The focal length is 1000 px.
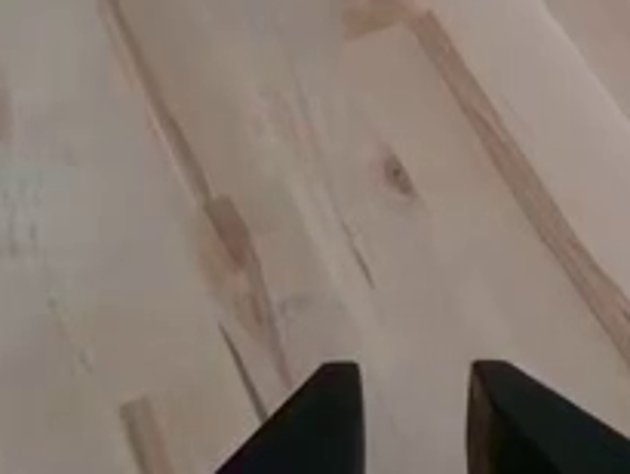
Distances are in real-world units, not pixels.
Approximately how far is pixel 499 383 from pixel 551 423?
0.46 inches

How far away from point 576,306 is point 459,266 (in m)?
0.044

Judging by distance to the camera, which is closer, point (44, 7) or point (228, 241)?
point (228, 241)

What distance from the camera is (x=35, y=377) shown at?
14.09 inches

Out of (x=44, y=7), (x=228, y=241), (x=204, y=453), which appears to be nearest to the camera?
(x=204, y=453)

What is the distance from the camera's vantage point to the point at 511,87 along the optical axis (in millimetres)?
401

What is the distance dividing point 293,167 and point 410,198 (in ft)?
0.156

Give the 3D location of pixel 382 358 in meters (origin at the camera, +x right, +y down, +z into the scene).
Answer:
(0.024, 0.042, 0.350)

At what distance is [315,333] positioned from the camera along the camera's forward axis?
356 mm

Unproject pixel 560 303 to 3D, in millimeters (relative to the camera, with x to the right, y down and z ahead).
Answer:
(87, 23, 353)

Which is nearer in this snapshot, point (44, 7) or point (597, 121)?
point (597, 121)

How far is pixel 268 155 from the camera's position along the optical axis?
0.395 metres

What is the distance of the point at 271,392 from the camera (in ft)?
1.138

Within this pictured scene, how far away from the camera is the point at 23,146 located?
407 mm

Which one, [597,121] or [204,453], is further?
[597,121]

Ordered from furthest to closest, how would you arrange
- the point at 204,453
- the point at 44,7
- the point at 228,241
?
the point at 44,7 > the point at 228,241 > the point at 204,453

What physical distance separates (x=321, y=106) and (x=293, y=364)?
0.111 meters

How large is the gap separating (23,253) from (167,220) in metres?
0.056

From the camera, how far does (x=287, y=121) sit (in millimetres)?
402

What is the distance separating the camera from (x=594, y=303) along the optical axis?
1.156 ft

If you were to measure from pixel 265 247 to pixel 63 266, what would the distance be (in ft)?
0.252

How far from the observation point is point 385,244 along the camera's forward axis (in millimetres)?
372

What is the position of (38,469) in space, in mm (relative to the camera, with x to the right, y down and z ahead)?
(-94, 79, 341)
